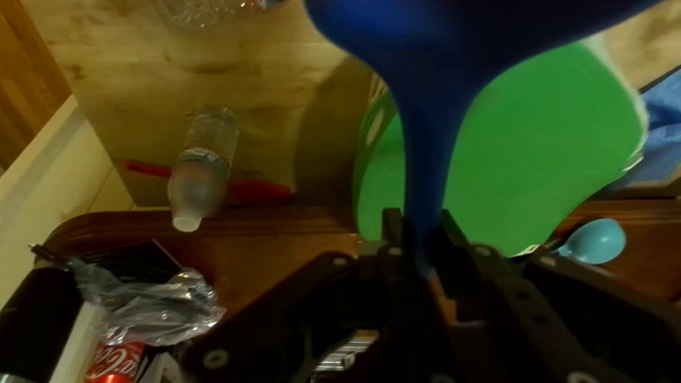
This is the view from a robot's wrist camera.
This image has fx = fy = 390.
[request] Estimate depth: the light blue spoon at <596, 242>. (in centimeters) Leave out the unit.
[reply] 51.1
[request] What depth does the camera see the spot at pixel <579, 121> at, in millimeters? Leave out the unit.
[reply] 310
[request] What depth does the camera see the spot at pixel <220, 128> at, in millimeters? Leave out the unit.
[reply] 521
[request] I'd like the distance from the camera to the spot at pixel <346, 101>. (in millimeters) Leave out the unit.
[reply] 550
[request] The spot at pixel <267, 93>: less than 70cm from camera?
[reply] yes
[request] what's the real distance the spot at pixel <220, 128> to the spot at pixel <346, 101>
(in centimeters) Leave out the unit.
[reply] 17.6
